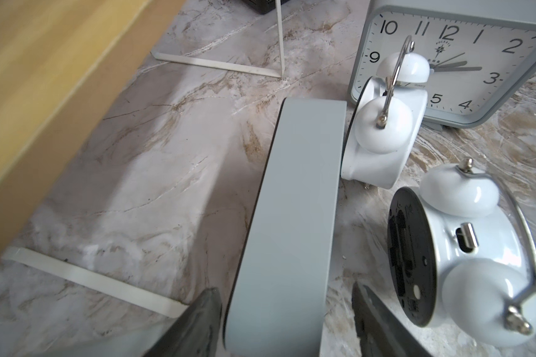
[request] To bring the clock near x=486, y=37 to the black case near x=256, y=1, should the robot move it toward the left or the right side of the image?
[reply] left
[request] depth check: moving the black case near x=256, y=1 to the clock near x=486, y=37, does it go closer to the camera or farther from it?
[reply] closer
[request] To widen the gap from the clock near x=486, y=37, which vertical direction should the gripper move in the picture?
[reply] down
